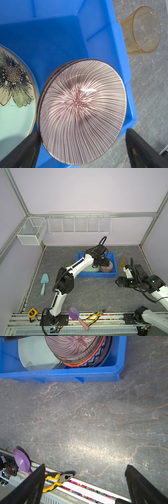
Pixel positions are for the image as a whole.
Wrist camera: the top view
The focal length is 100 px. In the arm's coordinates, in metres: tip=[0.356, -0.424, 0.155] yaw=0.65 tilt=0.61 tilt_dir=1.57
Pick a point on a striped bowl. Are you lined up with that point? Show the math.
Striped bowl: pixel (81, 111)
Going straight down, the gripper lands at: (66, 117)
Offset right in the image: about 0.024 m
Offset up in the image: about 0.004 m
Image right, in the arm's axes = (cos(yaw), sin(yaw)) = (cos(0.65), sin(0.65)) = (0.796, 0.605)
Image up, in the arm's axes = (-sin(yaw), cos(yaw)) = (-0.605, 0.796)
Move = offset right * image right + offset up * image up = 0.024 * (0.796, 0.605) + 0.004 * (-0.605, 0.796) = (0.017, 0.018) m
Target = tip + move = (0.356, -0.424) + (0.017, 0.018) = (0.373, -0.406) m
Length of the move = sqrt(0.017^2 + 0.018^2) = 0.025 m
Lined up (within 0.02 m)? 0.025 >= 0.02, so no
